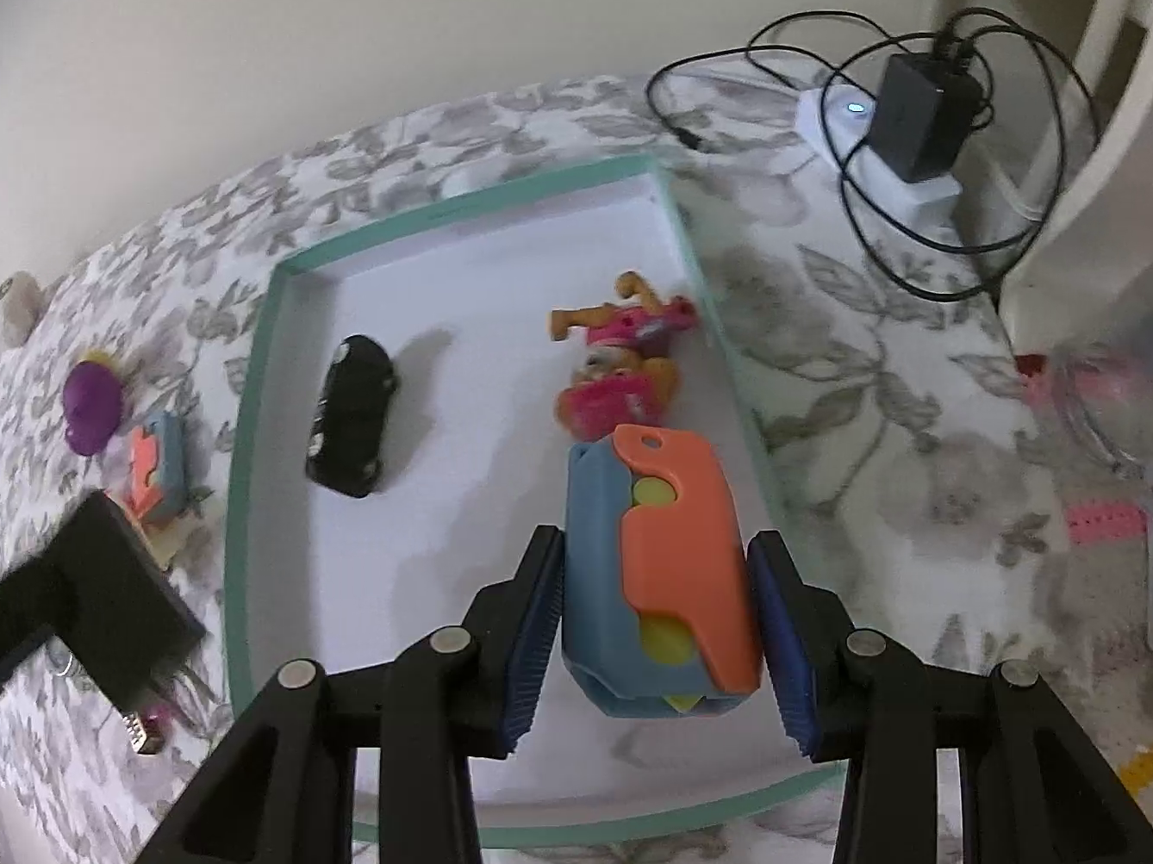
Query: If you cut the picture in two and binned the half with the black toy car, which half, left or right, did you bin?
Result: Left
Query: Is the claim 'the black toy car is nearer the camera than the plastic toy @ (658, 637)' true?
Result: No
Query: Supposing the image were spun a quarter turn four times, would the plastic toy lie to the left or right of the black toy car?
Result: Right
Query: For an observer way out past the black toy car and the plastic toy, facing the camera, which would be the foreground object, the plastic toy or the black toy car?
Result: The black toy car
